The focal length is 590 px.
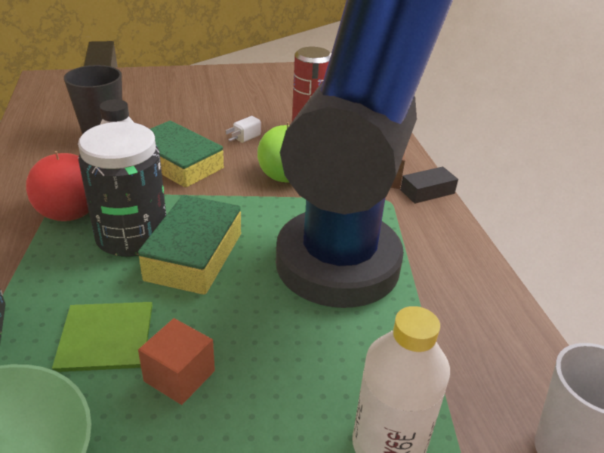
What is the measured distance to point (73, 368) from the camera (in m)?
0.520

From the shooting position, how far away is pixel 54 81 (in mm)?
1006

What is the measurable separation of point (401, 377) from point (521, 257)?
1752 millimetres

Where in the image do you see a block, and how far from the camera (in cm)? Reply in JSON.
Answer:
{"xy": [177, 360], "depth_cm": 48.2}

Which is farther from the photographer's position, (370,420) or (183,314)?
(183,314)

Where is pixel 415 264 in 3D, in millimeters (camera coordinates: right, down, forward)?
(129, 43, 664)

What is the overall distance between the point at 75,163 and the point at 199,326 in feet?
0.816

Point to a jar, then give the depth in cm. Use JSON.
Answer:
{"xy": [121, 186], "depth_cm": 58.8}

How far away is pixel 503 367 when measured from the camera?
55.1 cm

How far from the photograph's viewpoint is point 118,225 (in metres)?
0.616

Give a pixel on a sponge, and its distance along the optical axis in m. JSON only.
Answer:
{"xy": [186, 153], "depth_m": 0.767}

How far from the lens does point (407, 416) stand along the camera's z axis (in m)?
0.410

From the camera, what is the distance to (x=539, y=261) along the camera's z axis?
1997 mm

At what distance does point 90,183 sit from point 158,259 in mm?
104

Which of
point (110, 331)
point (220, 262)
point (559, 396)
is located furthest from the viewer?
point (220, 262)

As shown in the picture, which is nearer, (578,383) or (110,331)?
(578,383)

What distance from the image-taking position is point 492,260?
26.61 inches

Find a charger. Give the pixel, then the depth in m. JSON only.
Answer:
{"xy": [244, 130], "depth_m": 0.852}

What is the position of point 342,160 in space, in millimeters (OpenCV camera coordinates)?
(35, -57, 508)

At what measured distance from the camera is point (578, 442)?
0.435 metres

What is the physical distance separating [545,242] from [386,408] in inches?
73.06
